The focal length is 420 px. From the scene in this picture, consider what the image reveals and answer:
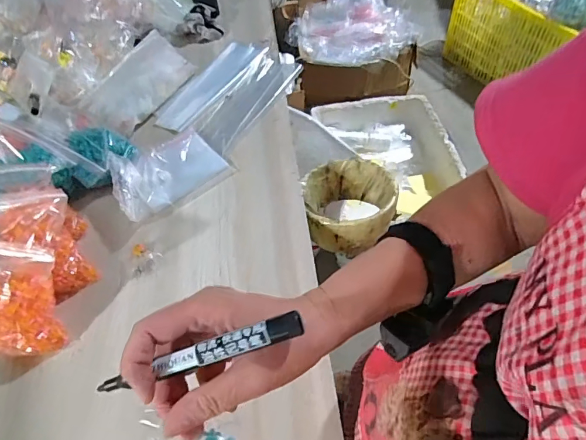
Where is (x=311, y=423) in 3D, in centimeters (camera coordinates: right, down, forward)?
(2.2, 25.3, 51.9)

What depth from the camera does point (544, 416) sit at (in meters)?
0.191

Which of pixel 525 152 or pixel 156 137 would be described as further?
pixel 156 137

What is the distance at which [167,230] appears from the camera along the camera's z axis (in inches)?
27.21

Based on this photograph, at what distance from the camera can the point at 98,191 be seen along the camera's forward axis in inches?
28.93

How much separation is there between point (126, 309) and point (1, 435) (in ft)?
0.714

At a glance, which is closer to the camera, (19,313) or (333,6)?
(19,313)

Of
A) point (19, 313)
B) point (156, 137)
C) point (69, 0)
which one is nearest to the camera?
point (19, 313)

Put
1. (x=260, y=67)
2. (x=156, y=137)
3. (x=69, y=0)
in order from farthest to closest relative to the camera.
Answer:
(x=69, y=0), (x=260, y=67), (x=156, y=137)

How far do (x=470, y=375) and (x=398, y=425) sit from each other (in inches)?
3.16

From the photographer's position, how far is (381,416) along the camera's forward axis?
0.404 m

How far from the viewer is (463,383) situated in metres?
0.316

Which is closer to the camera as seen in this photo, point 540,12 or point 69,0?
point 69,0

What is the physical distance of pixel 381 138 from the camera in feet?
4.900

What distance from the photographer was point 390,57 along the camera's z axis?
1.682 metres

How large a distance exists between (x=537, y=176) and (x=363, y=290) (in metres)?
0.133

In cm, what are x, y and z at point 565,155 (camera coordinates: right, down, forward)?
(16.1, -3.8, 25.3)

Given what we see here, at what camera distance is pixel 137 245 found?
0.670 meters

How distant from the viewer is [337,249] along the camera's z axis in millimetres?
748

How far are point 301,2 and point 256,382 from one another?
1.866 metres

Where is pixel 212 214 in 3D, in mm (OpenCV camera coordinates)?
(-138, -9, 705)

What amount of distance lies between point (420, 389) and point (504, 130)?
0.212 metres

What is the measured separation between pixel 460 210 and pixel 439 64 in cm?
183.7
